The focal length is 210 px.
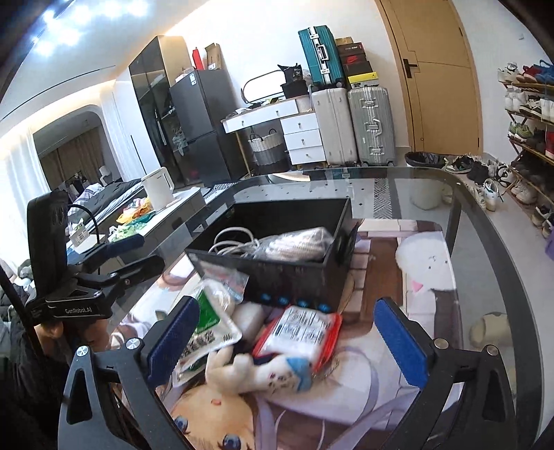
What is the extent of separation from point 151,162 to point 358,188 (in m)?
3.351

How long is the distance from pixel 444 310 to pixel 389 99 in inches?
88.78

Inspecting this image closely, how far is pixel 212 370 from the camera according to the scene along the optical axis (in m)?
0.146

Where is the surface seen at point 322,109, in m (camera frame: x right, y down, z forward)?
(0.298, -1.117, 1.555)

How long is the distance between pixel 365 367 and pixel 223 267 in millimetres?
171

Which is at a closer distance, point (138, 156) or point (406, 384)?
point (406, 384)

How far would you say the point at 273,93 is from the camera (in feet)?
6.254

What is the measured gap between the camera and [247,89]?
6.411 feet

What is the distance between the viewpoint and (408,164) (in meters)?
0.980

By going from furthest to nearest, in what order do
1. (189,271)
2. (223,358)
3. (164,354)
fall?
(189,271), (223,358), (164,354)

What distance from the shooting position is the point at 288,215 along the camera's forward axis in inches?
11.41

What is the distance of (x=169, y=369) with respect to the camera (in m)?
0.066

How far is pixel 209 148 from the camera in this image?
2.160m

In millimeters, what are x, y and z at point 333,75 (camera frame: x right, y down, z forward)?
(392, -1387, 1359)

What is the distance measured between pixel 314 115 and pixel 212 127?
3.668ft

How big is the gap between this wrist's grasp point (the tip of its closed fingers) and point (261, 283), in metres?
0.084

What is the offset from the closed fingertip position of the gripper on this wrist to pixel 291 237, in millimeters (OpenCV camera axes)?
(3, -39, 65)

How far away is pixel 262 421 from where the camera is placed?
127mm

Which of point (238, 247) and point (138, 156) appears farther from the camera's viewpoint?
point (138, 156)

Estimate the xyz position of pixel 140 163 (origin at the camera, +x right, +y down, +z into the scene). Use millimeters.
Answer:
(-2443, -1276, 2762)

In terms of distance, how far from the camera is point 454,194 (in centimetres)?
33.7

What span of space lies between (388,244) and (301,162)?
186.3cm

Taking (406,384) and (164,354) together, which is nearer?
(164,354)

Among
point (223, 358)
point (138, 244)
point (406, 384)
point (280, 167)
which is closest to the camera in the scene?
point (406, 384)

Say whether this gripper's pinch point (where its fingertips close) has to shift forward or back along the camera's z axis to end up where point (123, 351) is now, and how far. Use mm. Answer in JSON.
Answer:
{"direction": "back", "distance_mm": 76}

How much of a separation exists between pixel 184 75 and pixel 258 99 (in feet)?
3.245

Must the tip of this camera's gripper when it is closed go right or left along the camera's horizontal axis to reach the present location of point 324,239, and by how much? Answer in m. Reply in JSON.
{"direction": "right", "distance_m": 0.030}
